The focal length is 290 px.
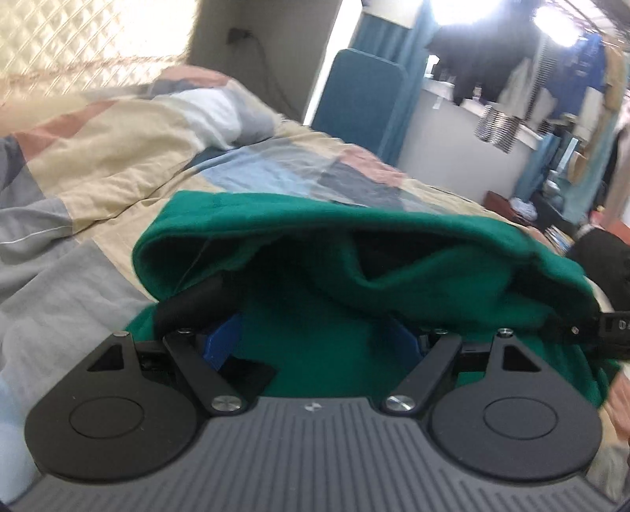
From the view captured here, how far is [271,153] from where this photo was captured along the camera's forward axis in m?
0.639

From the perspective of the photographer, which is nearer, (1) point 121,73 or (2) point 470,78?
(1) point 121,73

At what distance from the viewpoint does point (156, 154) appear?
0.379 meters

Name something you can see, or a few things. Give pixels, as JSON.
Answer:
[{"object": "green garment", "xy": [354, 252]}, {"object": "blown-out window", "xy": [465, 12]}]

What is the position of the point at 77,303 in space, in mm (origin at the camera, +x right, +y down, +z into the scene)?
(-209, 50, 194)

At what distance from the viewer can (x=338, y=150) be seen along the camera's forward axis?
783mm

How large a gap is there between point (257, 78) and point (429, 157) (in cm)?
150.7

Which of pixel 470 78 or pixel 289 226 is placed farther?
pixel 470 78

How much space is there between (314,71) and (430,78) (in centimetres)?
112.0

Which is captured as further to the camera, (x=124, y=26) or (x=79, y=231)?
(x=124, y=26)

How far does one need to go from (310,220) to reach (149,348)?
0.074 m

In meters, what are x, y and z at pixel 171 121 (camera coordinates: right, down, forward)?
(-0.227, -0.197, 0.396)

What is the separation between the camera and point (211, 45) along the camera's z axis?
101.9 centimetres

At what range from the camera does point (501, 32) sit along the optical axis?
87.1 centimetres

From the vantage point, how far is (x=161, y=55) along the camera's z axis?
73.3 centimetres

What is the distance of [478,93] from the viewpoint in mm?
1257

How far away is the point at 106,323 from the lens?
0.193 meters

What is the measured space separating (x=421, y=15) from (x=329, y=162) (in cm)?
184.3
